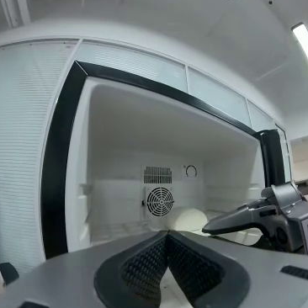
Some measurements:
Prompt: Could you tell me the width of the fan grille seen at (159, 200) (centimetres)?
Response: 8 centimetres.

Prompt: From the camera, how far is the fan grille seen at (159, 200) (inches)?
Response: 13 inches.

